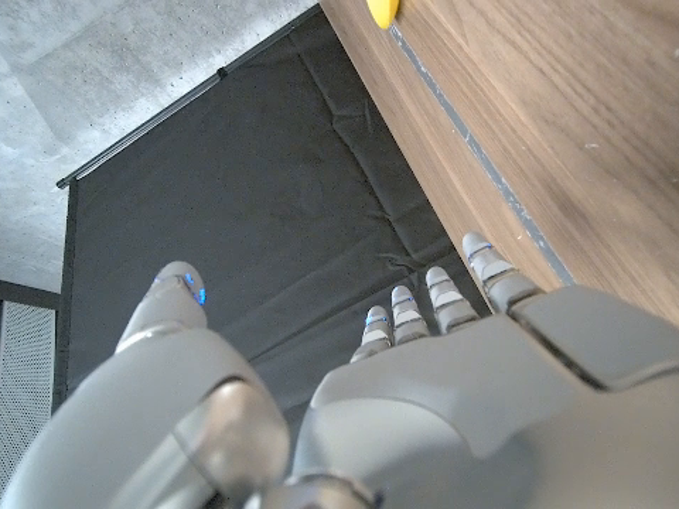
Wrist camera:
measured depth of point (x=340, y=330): 52.4 centimeters.
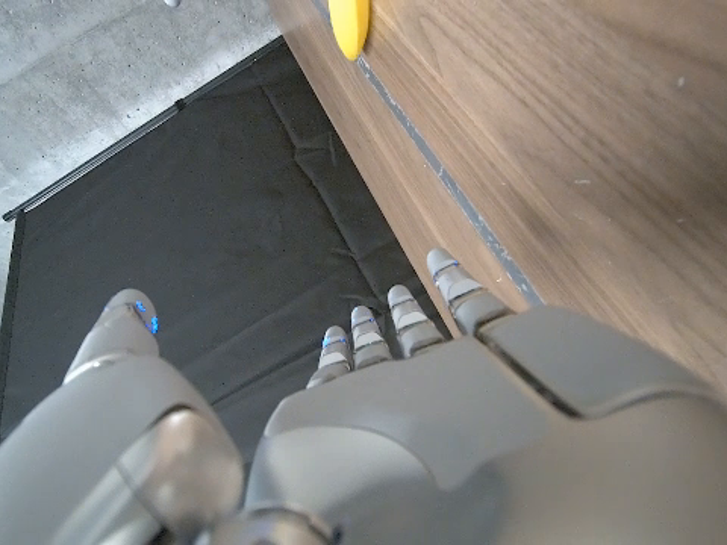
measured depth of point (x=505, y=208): 23.9 centimeters.
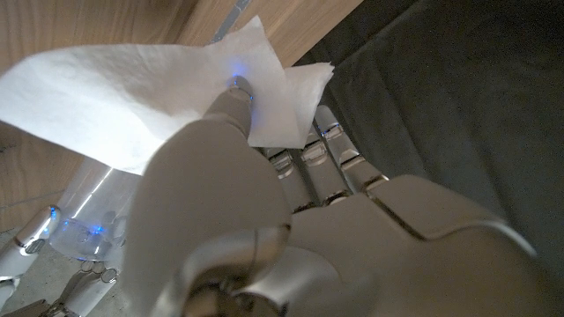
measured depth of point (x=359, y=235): 6.0 centimeters.
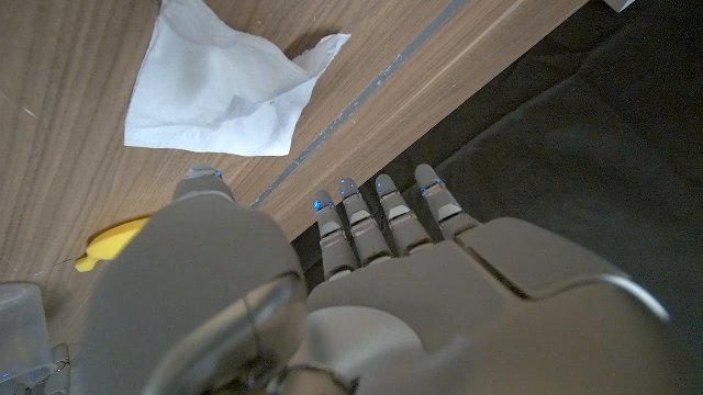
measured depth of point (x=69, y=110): 15.8 centimeters.
